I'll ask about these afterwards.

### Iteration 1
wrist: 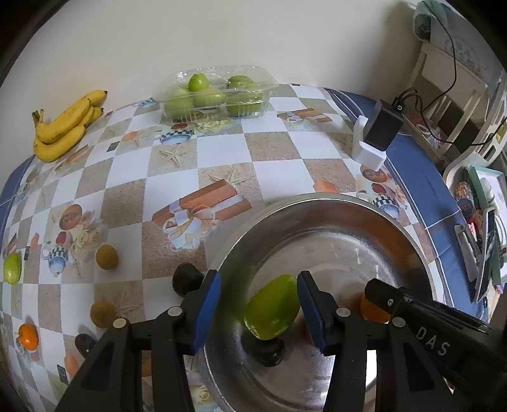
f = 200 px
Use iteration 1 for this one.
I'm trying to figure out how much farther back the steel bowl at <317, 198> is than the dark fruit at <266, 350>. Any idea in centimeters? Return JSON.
{"result_cm": 4.8}

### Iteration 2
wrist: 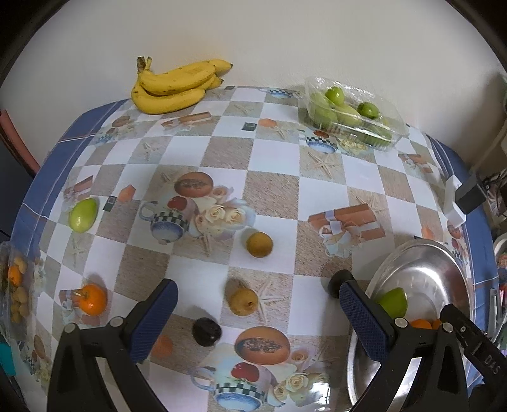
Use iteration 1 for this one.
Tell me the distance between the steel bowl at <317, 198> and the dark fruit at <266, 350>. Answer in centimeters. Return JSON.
{"result_cm": 13.7}
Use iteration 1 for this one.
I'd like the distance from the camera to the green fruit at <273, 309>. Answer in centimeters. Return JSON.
{"result_cm": 12.5}
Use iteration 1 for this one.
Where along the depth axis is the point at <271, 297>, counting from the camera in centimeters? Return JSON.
{"result_cm": 13.1}
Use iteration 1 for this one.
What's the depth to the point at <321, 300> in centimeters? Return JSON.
{"result_cm": 8.6}
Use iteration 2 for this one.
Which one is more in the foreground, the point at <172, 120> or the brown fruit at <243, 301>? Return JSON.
{"result": "brown fruit at <243, 301>"}
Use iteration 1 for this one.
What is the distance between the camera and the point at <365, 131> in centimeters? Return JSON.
{"result_cm": 23.4}
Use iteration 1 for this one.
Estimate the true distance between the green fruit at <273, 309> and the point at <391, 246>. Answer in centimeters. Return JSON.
{"result_cm": 14.8}
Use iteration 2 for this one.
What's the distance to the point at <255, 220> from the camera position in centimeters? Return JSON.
{"result_cm": 21.5}
